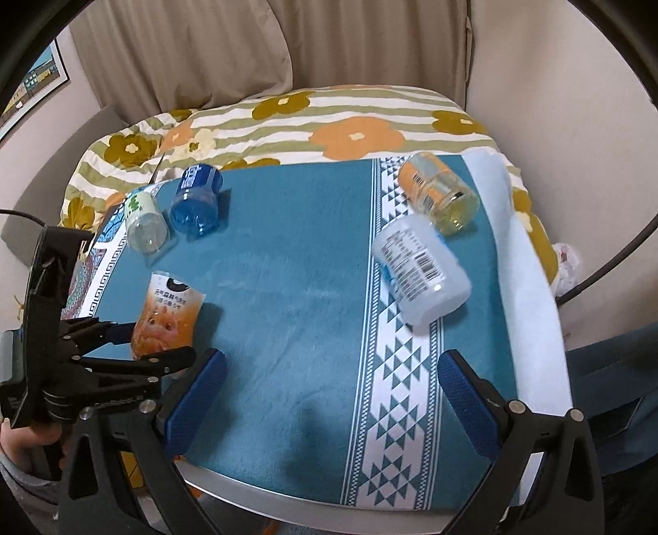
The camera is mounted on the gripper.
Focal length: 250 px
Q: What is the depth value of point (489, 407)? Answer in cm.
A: 6.4
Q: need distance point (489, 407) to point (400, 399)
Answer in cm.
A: 12.0
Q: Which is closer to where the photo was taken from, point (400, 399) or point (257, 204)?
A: point (400, 399)
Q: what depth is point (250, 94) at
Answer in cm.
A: 106.2
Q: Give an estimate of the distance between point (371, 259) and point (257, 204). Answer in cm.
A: 16.6
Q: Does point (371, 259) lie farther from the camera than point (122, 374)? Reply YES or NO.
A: YES.
